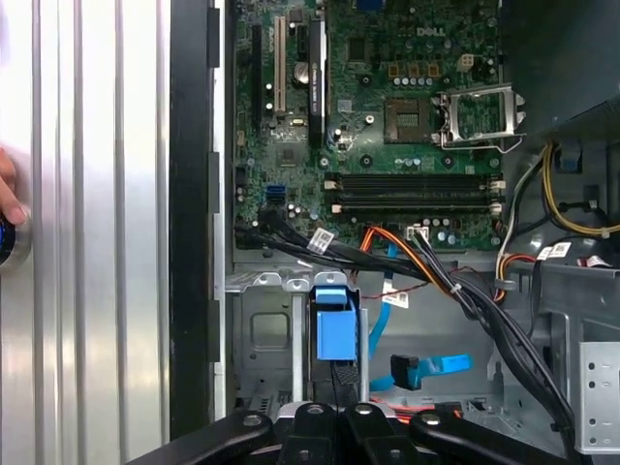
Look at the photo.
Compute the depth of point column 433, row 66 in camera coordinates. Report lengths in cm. 34.6 cm.
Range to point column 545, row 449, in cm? 28.9 cm.
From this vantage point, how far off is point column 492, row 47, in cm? 35.4 cm.
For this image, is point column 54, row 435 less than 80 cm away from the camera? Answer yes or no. Yes.
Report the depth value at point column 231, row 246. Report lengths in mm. 340 mm.
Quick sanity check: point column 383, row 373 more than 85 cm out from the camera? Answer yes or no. No.
